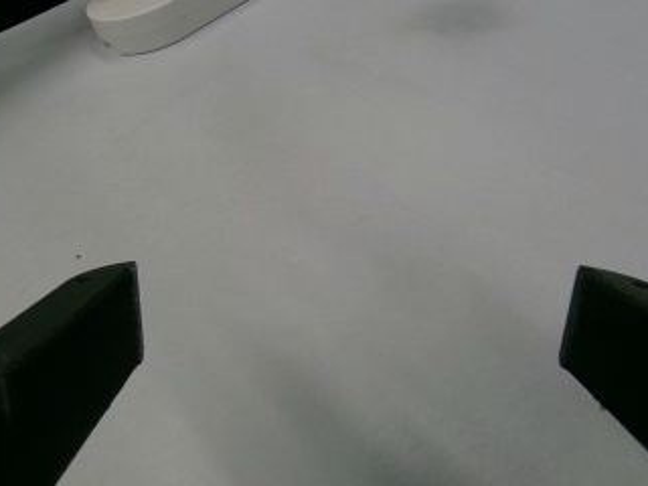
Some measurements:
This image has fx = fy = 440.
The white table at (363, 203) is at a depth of 8.2 inches.
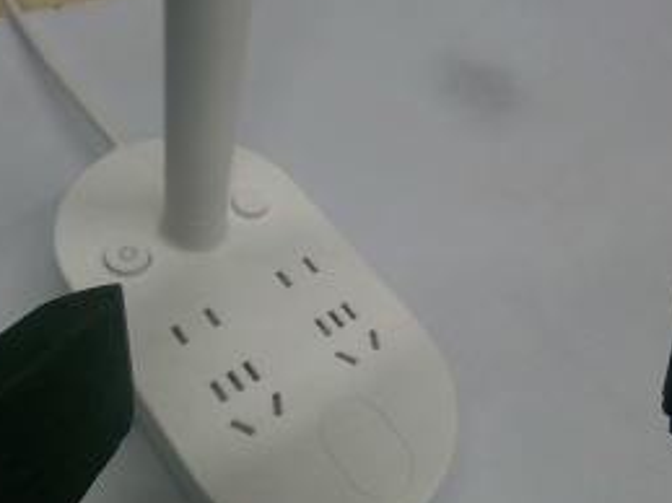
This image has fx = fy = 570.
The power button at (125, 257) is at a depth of 7.9 inches.
